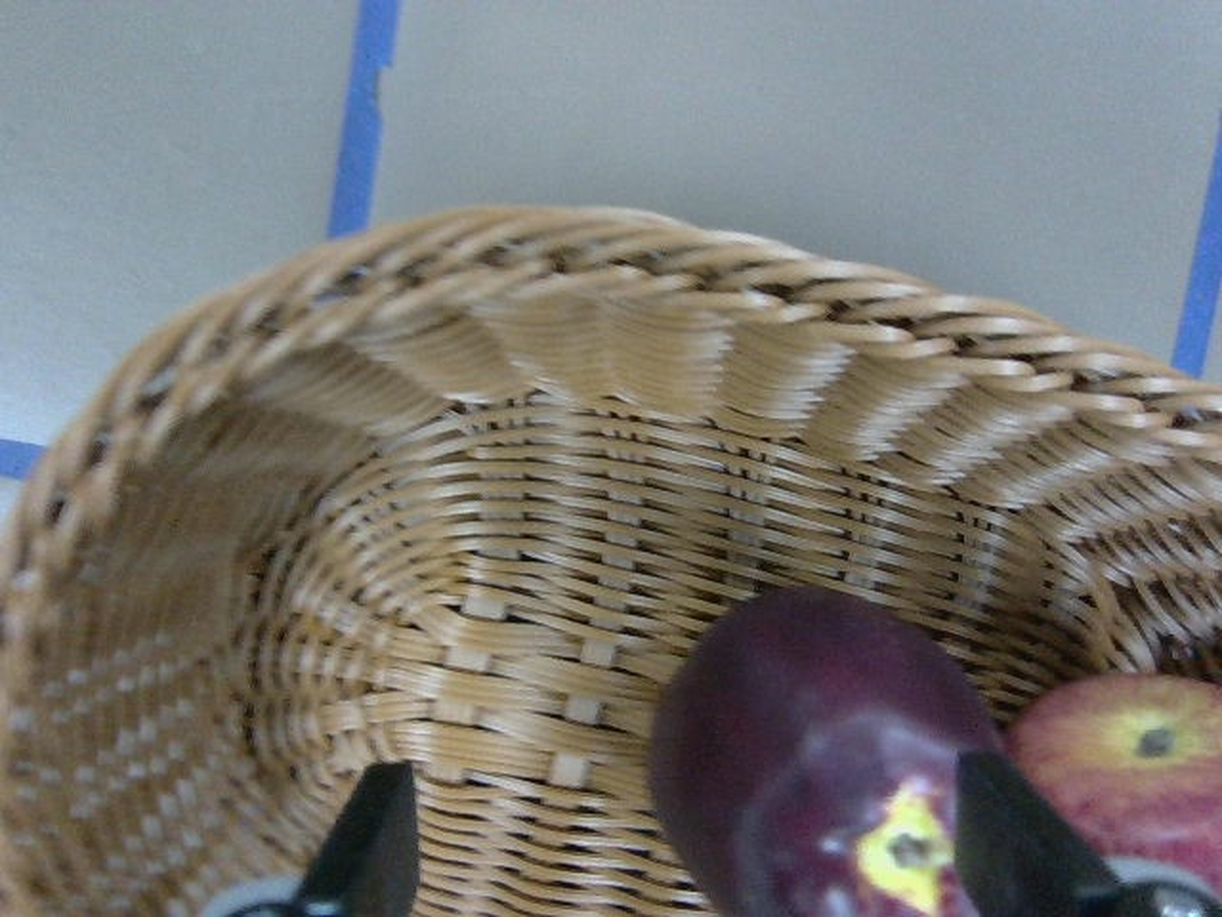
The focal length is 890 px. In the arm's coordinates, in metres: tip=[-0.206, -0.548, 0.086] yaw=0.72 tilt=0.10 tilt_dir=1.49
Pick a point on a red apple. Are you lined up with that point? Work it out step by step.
Red apple: at (816, 721)
Where the gripper would land: (653, 704)
Error right in the image ≈ 0.028 m
Error up in the image ≈ 0.005 m
Image right, in the arm's axes = (cos(yaw), sin(yaw)) = (cos(0.72), sin(0.72)) = (0.752, 0.659)
Image up, in the arm's axes = (-sin(yaw), cos(yaw)) = (-0.659, 0.752)
Move = error right × image right + error up × image up = 0.028 × (0.752, 0.659) + 0.005 × (-0.659, 0.752) = (0.018, 0.022) m
New position = tip + move = (-0.206, -0.548) + (0.018, 0.022) = (-0.188, -0.526) m
Length of the move = √(0.018² + 0.022²) = 0.028 m
Lined up (within 0.02 m)? 0.028 ≥ 0.02, so no
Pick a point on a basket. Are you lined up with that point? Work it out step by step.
Basket: at (422, 497)
Where the gripper would land: (653, 704)
Error right in the image ≈ -0.054 m
Error up in the image ≈ 0.046 m
Image right, in the arm's axes = (cos(yaw), sin(yaw)) = (cos(0.72), sin(0.72)) = (0.752, 0.659)
Image up, in the arm's axes = (-sin(yaw), cos(yaw)) = (-0.659, 0.752)
Move = error right × image right + error up × image up = -0.054 × (0.752, 0.659) + 0.046 × (-0.659, 0.752) = (-0.071, -0.001) m
New position = tip + move = (-0.206, -0.548) + (-0.071, -0.001) = (-0.277, -0.549) m
Length of the move = √((-0.071)² + (-0.001)²) = 0.071 m
Lined up (within 0.02 m)? 0.071 ≥ 0.02, so no
